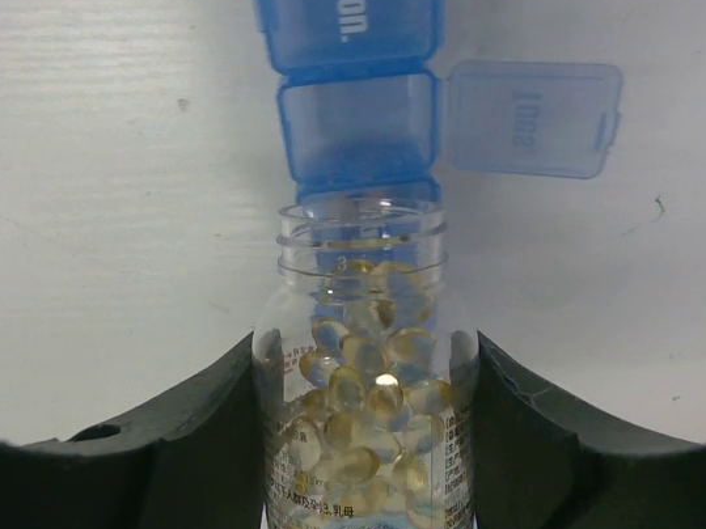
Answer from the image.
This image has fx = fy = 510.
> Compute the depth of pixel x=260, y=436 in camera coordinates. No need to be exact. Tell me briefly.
Maybe 12 centimeters.
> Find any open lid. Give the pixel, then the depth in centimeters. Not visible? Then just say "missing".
x=529, y=118, 12 centimeters
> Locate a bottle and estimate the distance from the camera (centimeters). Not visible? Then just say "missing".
x=360, y=238, 10 centimeters
